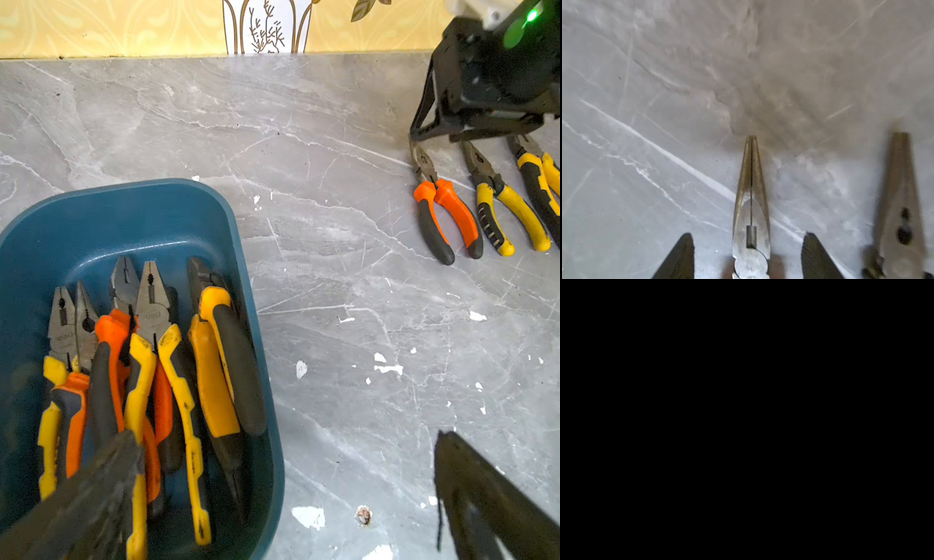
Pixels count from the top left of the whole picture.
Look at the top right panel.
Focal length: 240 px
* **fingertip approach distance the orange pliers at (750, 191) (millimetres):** 31
